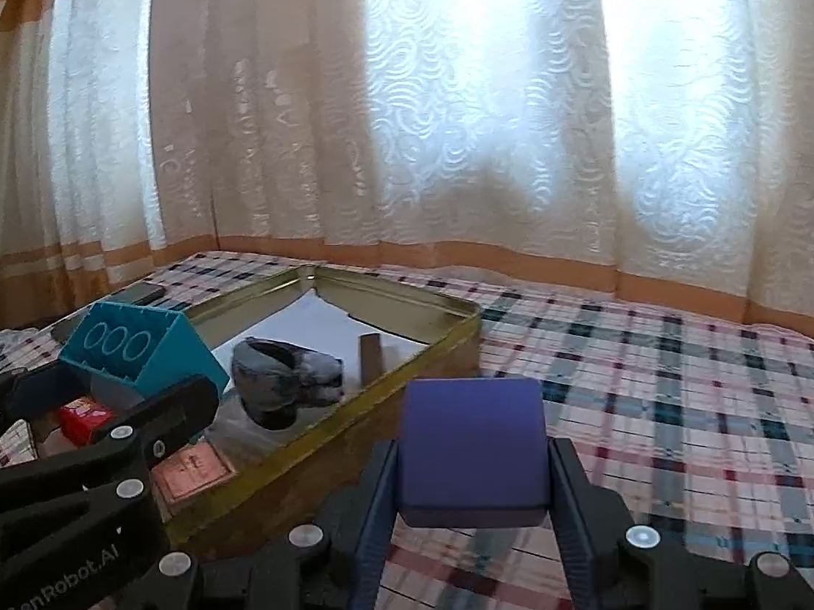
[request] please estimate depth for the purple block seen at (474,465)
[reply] 10.9 cm.
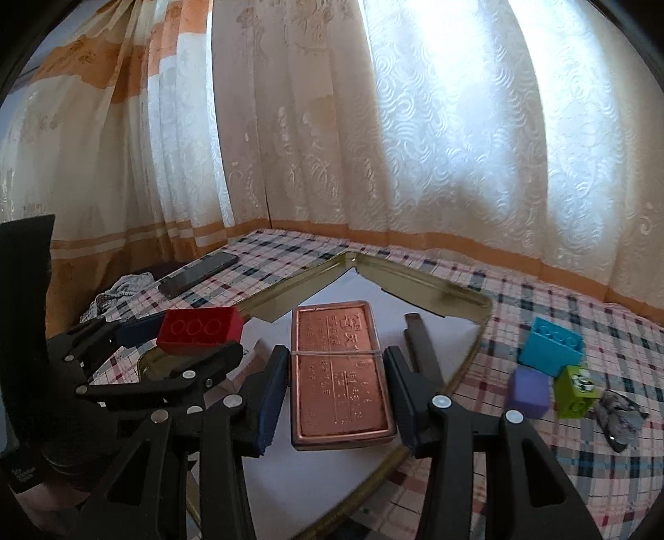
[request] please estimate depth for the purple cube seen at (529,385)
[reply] 15.7 cm.
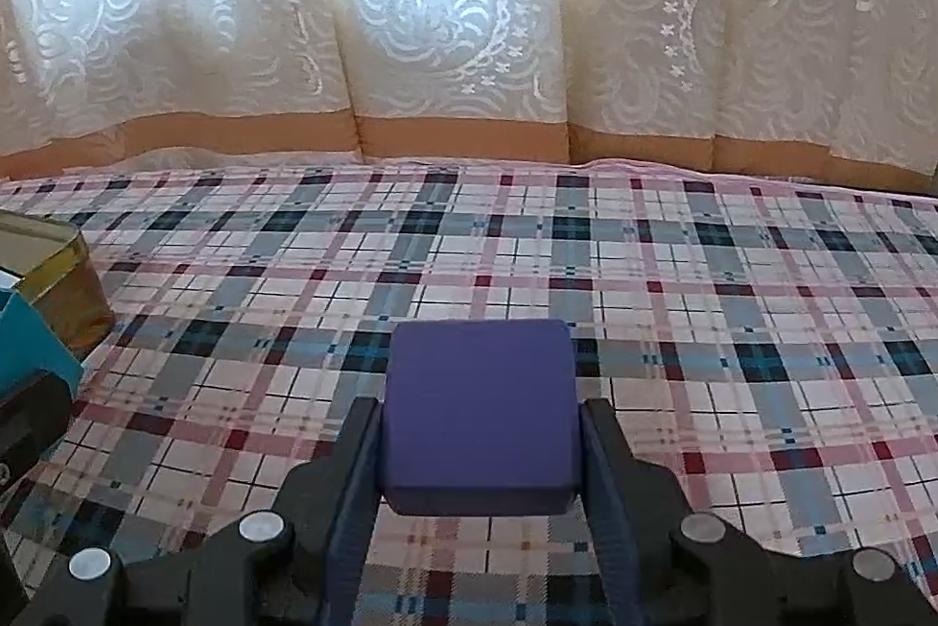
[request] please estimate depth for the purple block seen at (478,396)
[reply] 11.4 cm.
